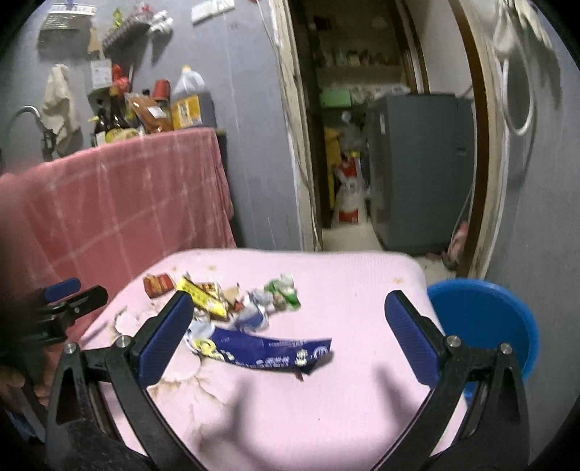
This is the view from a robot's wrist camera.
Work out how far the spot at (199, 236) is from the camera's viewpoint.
About 54.6 cm.
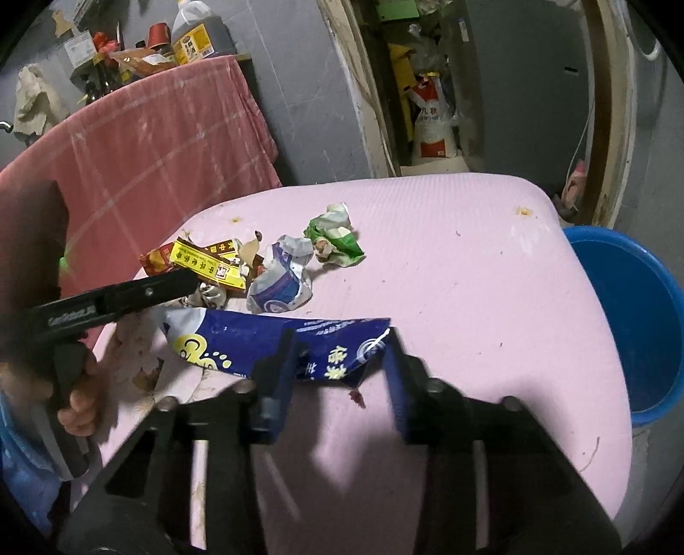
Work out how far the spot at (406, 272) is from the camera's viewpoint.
About 15.5 cm.
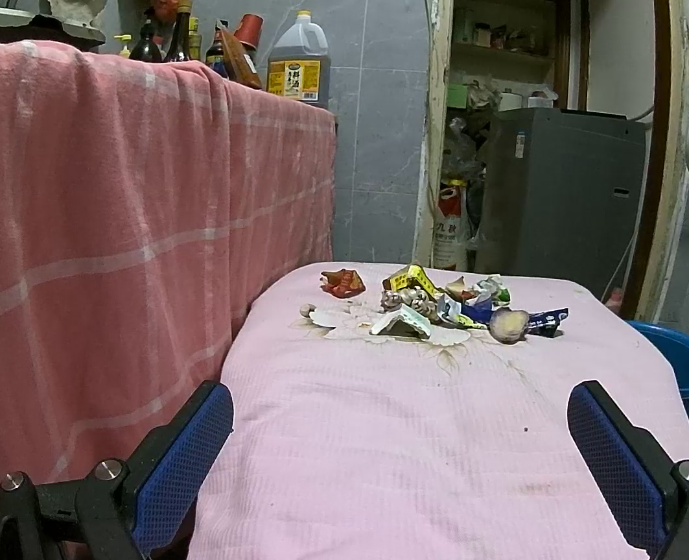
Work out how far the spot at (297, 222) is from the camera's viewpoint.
About 63.4 cm.
